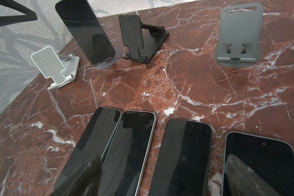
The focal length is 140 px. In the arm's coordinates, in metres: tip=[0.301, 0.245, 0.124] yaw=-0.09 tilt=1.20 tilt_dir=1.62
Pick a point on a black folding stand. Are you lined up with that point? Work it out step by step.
Black folding stand: at (139, 39)
Where the gripper would land if it went straight down: (189, 182)
Gap right in the picture: about -0.066 m
Gap up in the picture: about 0.247 m
Picture right, in the arm's axes = (cos(yaw), sin(yaw)) = (cos(-0.09), sin(-0.09)) = (0.996, -0.090)
Picture up, in the arm's axes = (-sin(yaw), cos(yaw)) = (0.090, 0.996)
Move = gap right * picture right + gap up * picture up = -0.066 * (0.996, -0.090) + 0.247 * (0.090, 0.996) = (-0.044, 0.252) m
Goal = tip + move = (0.301, 0.245) + (-0.044, 0.252) = (0.257, 0.497) m
Distance to move = sqrt((-0.044)^2 + 0.252^2) = 0.256 m
Lined up (within 0.02 m)? 0.256 >= 0.02, so no
